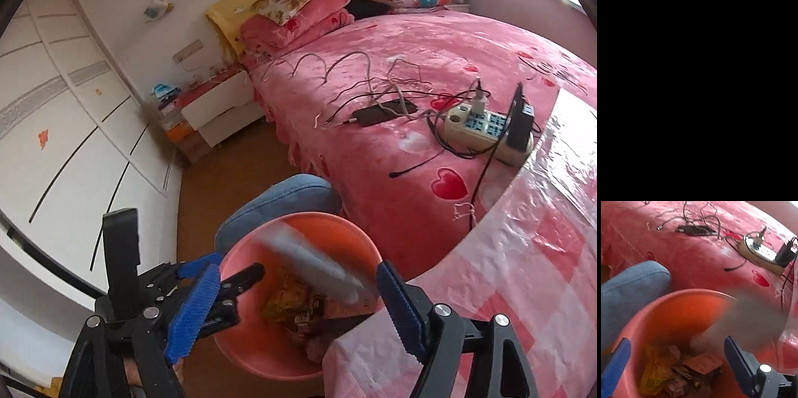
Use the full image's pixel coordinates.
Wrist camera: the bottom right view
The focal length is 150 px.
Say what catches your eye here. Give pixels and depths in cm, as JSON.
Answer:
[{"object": "yellow wrapper", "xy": [656, 371], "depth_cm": 21.6}, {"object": "pink bed", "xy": [670, 257], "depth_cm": 35.5}, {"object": "power strip", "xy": [762, 250], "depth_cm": 42.3}, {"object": "blue cushioned stool", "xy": [618, 307], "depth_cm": 21.2}, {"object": "black phone", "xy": [696, 230], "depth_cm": 41.3}]

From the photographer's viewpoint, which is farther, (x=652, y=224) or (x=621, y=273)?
(x=652, y=224)

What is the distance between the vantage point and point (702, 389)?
0.268m

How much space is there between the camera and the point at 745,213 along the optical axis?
0.836 metres

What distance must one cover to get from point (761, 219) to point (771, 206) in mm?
1821

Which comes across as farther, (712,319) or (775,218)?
(775,218)

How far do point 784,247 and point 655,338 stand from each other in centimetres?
43.3

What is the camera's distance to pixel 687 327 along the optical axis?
264 mm

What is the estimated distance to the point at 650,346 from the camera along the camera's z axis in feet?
0.720

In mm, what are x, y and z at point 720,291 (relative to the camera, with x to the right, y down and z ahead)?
(47, -18, 314)

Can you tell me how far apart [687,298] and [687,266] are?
0.154 m

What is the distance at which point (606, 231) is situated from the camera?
1.566 feet

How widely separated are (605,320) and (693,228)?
0.367 metres

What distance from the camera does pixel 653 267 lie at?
27.1 cm

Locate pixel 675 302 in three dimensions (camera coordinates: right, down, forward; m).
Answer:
(-0.033, 0.004, 0.199)

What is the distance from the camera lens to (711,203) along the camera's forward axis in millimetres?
759

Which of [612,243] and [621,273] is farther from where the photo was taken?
[612,243]

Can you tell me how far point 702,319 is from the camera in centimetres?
25.1
